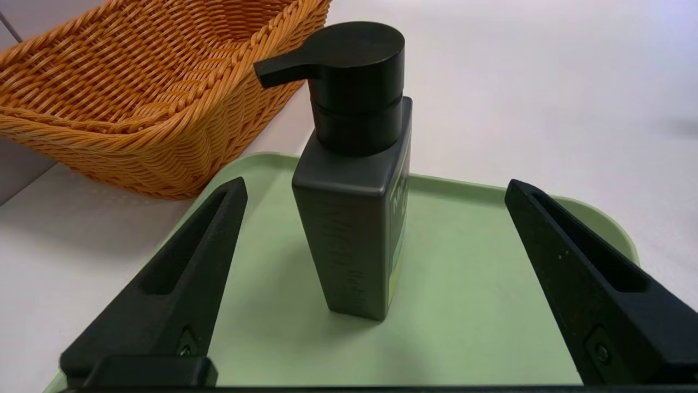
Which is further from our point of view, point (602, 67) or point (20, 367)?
point (602, 67)

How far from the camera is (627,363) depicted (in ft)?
0.22

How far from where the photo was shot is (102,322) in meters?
0.07

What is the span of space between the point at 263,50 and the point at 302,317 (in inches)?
6.73

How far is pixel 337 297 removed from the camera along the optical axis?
0.17 metres

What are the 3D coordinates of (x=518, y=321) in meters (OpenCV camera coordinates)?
(0.088, 0.063, 0.180)

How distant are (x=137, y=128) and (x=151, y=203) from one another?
0.10 m

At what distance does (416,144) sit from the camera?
0.931 ft

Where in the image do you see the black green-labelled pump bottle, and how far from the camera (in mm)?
(354, 218), 122 mm

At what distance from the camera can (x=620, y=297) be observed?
0.236 feet

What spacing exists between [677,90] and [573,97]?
0.08m

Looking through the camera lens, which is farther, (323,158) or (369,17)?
(369,17)

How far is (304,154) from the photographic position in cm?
12.5

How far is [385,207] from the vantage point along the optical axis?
0.12m

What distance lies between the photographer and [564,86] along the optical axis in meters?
0.32

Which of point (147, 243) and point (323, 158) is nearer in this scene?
point (323, 158)

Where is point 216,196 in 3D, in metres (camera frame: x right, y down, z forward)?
(-0.040, -0.001, 0.108)

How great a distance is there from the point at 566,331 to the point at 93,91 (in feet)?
1.23
